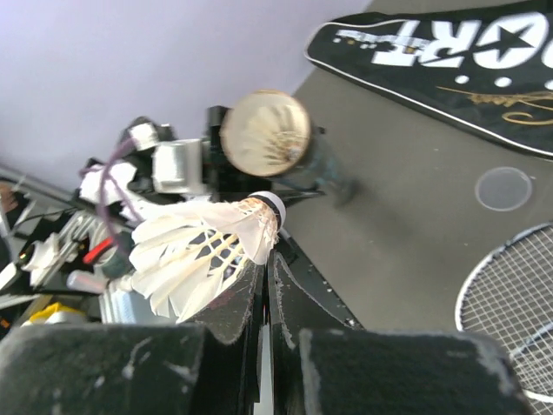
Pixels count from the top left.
I wonder if the point at [499, 240] is further away from the camera than the point at [111, 130].
No
Which has the larger depth value, the point at [416, 29] or the point at [310, 185]? Tell me briefly.
Farther: the point at [416, 29]
Can you tell if the point at [34, 112] is closer to the camera than the point at [494, 314]?
No
Estimate how far the point at [111, 130] lies from the point at [34, 112] in the physical scene. (in centimeters) Tell me briefly.
14.3 centimeters
Depth reading at the point at [139, 132]? (in centimeters) Tell me briefly.
It's 37.2 centimeters away.
